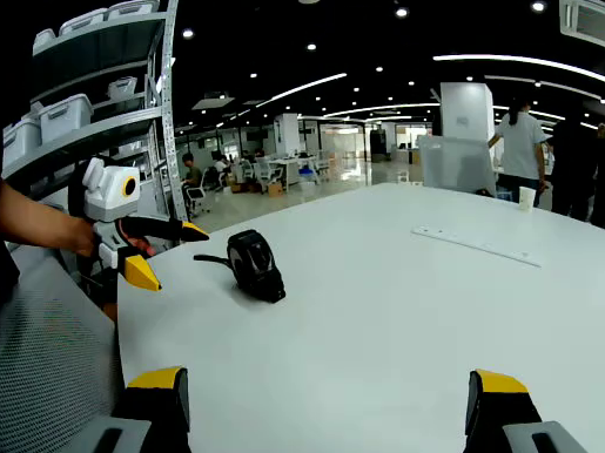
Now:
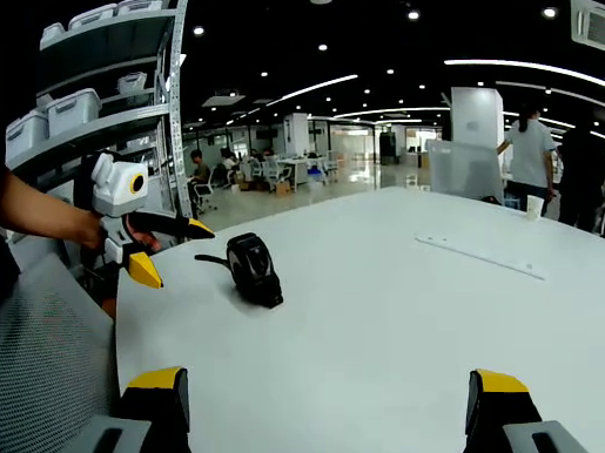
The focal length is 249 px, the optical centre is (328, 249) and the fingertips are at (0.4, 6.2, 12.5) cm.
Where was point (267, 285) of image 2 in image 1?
[269, 280]
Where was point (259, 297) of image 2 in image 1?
[261, 292]
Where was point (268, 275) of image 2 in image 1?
[270, 270]
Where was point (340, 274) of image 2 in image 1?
[340, 267]
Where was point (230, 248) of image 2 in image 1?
[231, 245]
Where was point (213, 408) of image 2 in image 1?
[214, 408]
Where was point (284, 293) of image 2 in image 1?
[286, 288]
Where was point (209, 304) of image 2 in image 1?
[209, 303]
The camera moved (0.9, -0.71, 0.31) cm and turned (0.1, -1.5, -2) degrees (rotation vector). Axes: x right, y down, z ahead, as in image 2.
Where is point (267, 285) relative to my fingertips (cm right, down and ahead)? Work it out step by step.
Match in image 1: (269, 280)
Lens distortion: small
Without the rotation = (269, 280) rotated by (-0.1, 1.5, 2) degrees = (275, 278)
Disparity in x = 275 − 267 = 8 px, too small to triangulate
Depth ≈ 31.6 cm
Right of the camera ≈ -8.1 cm
Down from the camera ≈ 4.7 cm
From the fingertips = (right, down, depth) − fingertips = (-8.1, 4.7, 31.6) − (0.4, 6.2, 12.5) = (-8.5, -1.5, 19.1) cm
Between the fingers? no
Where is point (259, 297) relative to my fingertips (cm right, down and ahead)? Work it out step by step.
Match in image 1: (261, 292)
Lens distortion: small
Without the rotation = (261, 292) rotated by (-0.1, 1.5, 2) degrees = (266, 290)
Disparity in x = 266 − 259 = 7 px, too small to triangulate
Depth ≈ 32.0 cm
Right of the camera ≈ -9.4 cm
Down from the camera ≈ 6.4 cm
From the fingertips = (right, down, depth) − fingertips = (-9.4, 6.4, 32.0) − (0.4, 6.2, 12.5) = (-9.8, 0.2, 19.5) cm
Between the fingers? no
